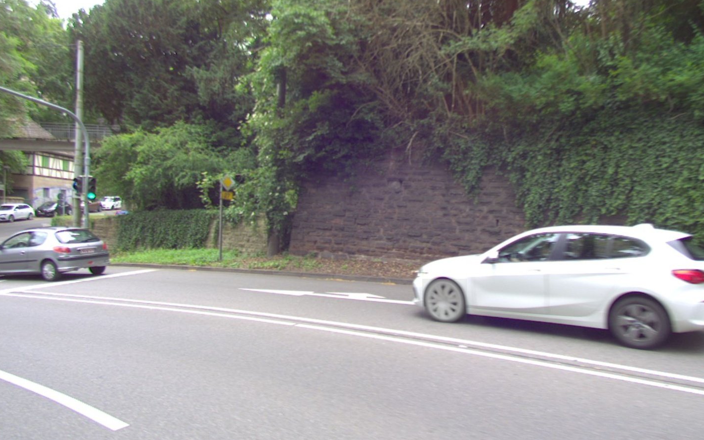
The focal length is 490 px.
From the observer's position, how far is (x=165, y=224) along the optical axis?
2033 cm

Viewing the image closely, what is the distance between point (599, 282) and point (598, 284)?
0.03 meters

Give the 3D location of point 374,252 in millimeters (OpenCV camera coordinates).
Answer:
(668, 902, 14086)

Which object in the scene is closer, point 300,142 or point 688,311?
point 688,311

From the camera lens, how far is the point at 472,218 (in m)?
12.3

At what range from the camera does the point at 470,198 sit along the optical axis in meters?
12.4

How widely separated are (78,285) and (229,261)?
4348 millimetres

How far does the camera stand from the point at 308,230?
50.5 feet

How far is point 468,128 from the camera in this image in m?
13.0

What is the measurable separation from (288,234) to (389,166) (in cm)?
459

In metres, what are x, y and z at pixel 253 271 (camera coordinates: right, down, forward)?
(-2.81, 1.43, 14.37)

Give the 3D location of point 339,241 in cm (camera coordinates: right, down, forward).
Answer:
(-36, 62, 1481)

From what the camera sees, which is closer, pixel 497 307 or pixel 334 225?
pixel 497 307

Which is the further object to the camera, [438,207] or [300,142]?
[300,142]

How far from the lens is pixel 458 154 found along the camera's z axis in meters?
12.8

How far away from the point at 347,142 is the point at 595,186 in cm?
722

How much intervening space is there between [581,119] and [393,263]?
5838mm

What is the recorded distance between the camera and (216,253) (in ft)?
56.5

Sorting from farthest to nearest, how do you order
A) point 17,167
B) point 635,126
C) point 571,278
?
1. point 17,167
2. point 635,126
3. point 571,278

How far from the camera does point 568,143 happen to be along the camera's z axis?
35.4 feet

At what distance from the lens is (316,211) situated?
603 inches

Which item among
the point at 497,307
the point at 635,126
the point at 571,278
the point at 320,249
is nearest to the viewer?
the point at 571,278

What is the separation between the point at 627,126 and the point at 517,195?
2.73 m
